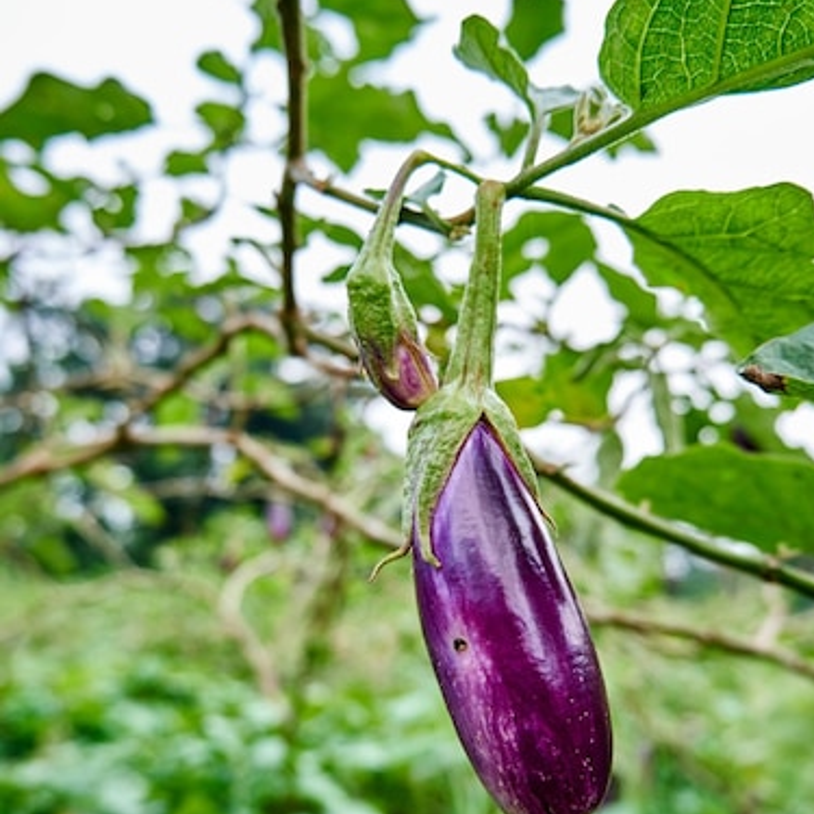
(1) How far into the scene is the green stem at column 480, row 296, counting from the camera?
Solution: The green stem at column 480, row 296 sits about 12.9 inches away.
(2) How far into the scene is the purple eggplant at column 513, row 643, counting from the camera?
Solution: Depth: 12.0 inches.
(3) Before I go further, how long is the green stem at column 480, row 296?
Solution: Probably 2.2 inches.
